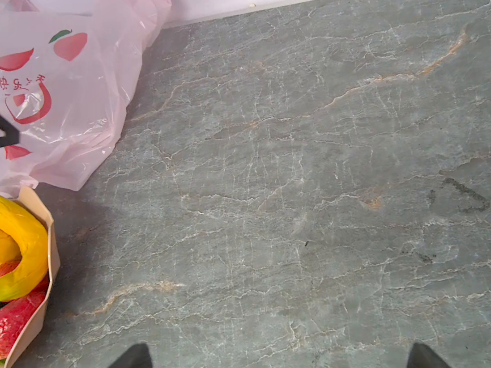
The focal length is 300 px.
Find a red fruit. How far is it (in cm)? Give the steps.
Position in the image: (68, 48)
Edges: (55, 53), (86, 43)
Size in the image = sqrt((86 - 55)^2 + (53 - 43)^2) = 33 px
Real size: about 4.6 cm
Depth = focal length * real size / size in the image = 300 * 4.6 / 33 = 41.8 cm
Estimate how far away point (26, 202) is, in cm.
39.0
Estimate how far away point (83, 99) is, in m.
0.411
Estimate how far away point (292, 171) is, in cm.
34.2
